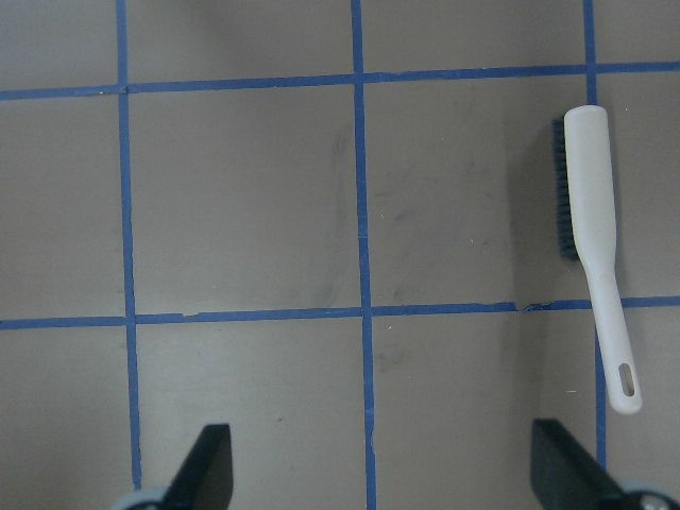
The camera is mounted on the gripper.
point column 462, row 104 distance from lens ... 20 inches
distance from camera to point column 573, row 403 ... 20 inches
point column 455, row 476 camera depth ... 20 inches
